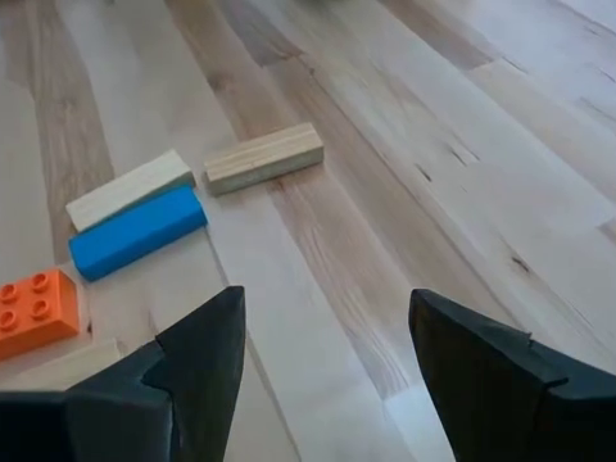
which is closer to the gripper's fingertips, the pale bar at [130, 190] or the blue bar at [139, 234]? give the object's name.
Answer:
blue bar
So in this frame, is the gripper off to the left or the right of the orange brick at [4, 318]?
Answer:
right
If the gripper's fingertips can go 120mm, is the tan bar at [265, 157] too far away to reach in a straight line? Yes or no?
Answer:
yes
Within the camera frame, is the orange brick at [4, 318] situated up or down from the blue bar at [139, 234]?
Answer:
down
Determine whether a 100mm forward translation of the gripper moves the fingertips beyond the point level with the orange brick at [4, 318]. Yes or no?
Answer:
yes
